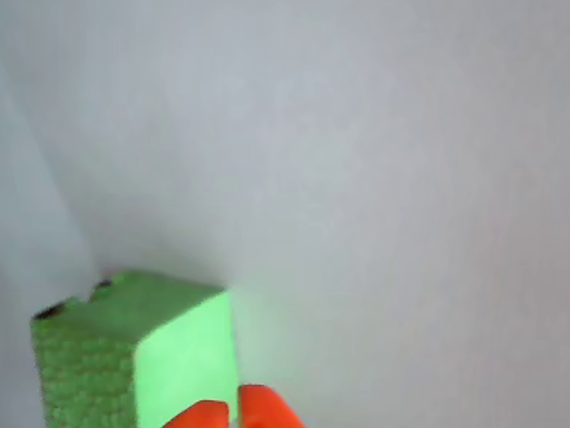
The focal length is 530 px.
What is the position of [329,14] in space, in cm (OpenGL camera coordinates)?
(0.9, 4.1, -11.0)

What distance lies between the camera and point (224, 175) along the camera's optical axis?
133mm

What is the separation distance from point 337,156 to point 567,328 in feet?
0.173

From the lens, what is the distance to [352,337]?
0.129 metres

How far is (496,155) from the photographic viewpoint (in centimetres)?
10.4

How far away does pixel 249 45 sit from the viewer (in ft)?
0.391

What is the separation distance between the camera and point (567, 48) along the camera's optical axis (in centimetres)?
9.3

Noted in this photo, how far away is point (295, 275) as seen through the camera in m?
0.131

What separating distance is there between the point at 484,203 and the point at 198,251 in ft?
0.233

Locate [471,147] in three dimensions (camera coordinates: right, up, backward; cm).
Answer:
(3.5, 1.3, -10.6)

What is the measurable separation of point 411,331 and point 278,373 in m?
0.038

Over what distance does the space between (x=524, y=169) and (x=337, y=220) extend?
1.51 inches

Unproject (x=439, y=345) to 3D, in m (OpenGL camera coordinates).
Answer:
(0.032, -0.027, -0.120)

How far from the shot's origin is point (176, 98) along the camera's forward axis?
0.433 feet

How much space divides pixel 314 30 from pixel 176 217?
62 millimetres

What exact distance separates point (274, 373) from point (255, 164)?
5.5 centimetres

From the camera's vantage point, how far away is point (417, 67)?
0.346ft

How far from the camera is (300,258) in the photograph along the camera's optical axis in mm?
129
